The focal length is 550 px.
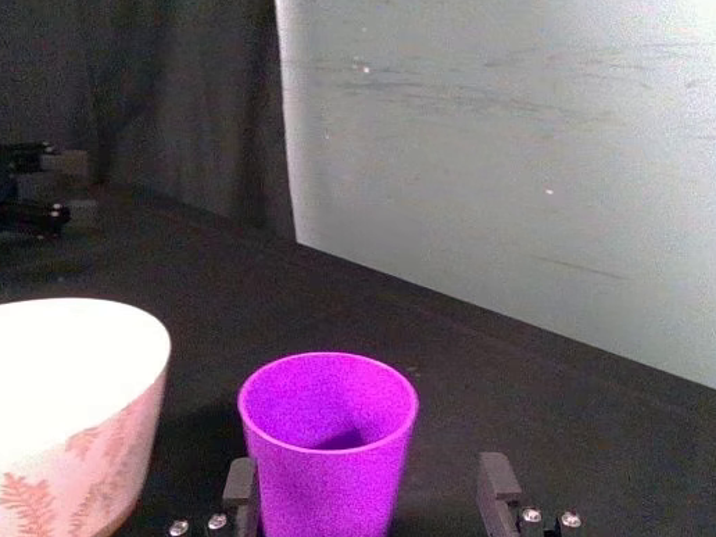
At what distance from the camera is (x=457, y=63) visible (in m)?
0.757

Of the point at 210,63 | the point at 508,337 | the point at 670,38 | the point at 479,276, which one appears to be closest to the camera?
the point at 508,337

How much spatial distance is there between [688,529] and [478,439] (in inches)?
4.14

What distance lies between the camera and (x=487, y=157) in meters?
0.762

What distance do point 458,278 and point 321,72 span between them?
41.7 cm

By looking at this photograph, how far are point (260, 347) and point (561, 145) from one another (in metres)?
0.484

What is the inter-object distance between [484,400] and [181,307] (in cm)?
26.1

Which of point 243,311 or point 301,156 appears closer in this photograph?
point 243,311

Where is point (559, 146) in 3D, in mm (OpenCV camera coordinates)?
(250, -152, 691)

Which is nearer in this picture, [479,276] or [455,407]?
[455,407]

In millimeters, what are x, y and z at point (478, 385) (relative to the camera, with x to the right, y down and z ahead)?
(79, 77, 363)

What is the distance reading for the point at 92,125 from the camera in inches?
33.24

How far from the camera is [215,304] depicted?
0.466 m

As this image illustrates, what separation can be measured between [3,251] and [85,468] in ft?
1.582

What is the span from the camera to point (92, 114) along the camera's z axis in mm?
838

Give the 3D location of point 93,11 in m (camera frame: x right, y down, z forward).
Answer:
(-0.391, -0.381, 0.787)

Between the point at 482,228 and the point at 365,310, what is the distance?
0.390 metres

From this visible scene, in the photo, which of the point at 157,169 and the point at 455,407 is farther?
the point at 157,169

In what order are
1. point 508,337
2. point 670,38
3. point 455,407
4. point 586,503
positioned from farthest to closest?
point 670,38
point 508,337
point 455,407
point 586,503

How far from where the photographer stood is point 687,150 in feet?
1.977

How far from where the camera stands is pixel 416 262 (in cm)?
89.4

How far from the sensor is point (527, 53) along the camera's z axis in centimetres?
68.8

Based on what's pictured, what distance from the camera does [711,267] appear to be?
0.616 meters
